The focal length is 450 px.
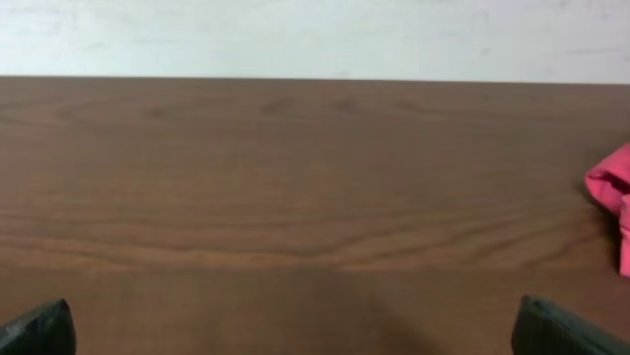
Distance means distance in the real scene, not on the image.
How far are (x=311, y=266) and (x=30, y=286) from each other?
0.197 m

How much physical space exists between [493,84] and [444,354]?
1.500 ft

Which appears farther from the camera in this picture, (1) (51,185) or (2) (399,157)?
(2) (399,157)

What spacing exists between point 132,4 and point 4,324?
0.407m

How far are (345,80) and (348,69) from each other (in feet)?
0.050

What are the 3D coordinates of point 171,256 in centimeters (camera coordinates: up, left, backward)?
(-5.9, 10.8, -32.9)

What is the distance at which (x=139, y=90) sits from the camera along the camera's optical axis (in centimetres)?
55.7

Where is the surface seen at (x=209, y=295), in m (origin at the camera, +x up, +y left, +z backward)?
(-0.080, 0.072, -0.303)

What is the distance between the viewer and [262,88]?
581 mm

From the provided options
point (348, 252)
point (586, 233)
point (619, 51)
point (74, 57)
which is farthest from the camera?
point (619, 51)

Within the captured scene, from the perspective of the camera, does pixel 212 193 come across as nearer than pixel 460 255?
No

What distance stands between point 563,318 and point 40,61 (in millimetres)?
655

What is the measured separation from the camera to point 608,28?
0.604 meters

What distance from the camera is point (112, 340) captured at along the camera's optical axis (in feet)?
0.882

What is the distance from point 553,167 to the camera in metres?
0.464

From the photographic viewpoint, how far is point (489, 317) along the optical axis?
305 millimetres

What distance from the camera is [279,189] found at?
406 millimetres

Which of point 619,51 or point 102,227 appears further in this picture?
point 619,51

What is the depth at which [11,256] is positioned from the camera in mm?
318

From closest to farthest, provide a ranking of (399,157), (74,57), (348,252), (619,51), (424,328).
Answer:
1. (424,328)
2. (348,252)
3. (399,157)
4. (74,57)
5. (619,51)

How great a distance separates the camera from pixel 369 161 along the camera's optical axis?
0.454 metres

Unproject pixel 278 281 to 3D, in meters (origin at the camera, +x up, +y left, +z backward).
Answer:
(-0.074, 0.026, -0.318)

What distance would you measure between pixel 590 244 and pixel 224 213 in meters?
0.299
